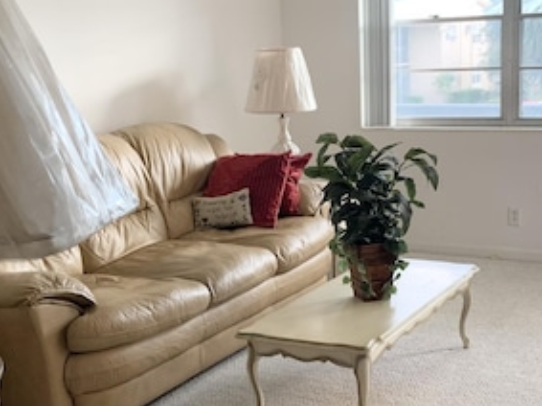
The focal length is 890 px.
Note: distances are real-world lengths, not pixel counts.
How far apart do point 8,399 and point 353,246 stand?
51.5 inches

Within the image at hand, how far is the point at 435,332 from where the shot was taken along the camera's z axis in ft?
13.3

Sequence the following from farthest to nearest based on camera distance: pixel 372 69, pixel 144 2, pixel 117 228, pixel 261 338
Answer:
pixel 372 69 → pixel 144 2 → pixel 117 228 → pixel 261 338

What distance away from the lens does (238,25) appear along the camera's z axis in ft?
18.5

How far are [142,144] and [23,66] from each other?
3.62m

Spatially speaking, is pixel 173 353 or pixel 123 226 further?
pixel 123 226

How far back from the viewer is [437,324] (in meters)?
4.16

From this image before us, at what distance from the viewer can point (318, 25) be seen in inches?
231

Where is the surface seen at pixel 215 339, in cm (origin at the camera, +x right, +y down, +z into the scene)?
(-22, 56, 360)

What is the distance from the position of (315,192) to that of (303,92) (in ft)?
2.26

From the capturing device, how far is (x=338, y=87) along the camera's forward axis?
587 cm

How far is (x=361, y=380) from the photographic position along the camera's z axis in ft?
9.35

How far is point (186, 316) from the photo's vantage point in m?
3.36

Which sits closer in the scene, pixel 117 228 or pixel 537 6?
pixel 117 228

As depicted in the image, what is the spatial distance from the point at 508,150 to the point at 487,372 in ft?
6.94

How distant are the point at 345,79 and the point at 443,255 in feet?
4.34

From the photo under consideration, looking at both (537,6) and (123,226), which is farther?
(537,6)

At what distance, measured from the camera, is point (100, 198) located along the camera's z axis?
85 cm

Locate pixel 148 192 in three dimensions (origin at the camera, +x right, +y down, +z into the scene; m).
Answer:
(-0.59, -0.05, 4.30)

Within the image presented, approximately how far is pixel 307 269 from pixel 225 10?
6.62 ft

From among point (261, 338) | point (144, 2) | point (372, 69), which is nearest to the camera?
point (261, 338)

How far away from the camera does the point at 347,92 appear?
5833 mm

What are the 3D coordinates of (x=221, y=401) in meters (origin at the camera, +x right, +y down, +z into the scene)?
(-0.19, 0.76, 3.41)
